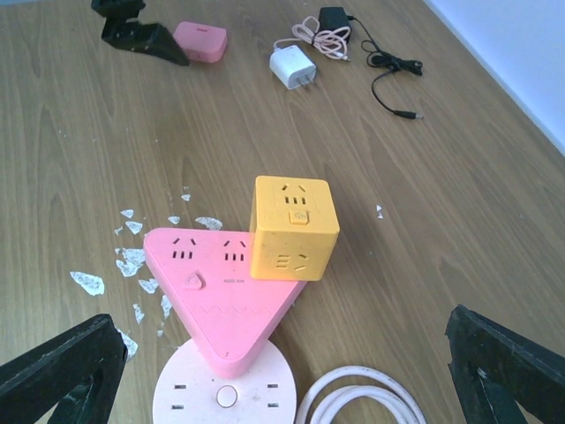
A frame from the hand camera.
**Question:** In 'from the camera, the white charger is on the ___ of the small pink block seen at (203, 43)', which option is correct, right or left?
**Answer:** right

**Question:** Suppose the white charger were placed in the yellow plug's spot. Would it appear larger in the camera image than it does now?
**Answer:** yes

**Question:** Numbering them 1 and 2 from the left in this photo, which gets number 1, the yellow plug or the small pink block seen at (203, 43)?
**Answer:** the small pink block

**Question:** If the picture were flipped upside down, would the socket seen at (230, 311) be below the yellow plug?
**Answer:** no

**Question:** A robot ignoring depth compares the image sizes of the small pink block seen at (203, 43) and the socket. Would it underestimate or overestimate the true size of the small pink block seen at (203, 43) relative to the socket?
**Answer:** underestimate

